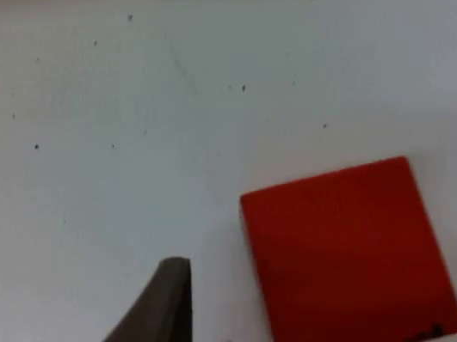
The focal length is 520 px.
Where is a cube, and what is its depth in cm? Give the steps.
Location: (348, 253)
Opposite edges: (259, 285), (436, 241)
Apparent span = √((436 − 259)² + (285 − 241)²) = 182 px
True span ≈ 5.0 cm
Depth = focal length × true span / apparent span = 520 × 5.0 / 182 = 14.3 cm
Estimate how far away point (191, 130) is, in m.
0.206
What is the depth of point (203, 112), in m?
0.208
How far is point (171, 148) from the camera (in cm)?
20.5
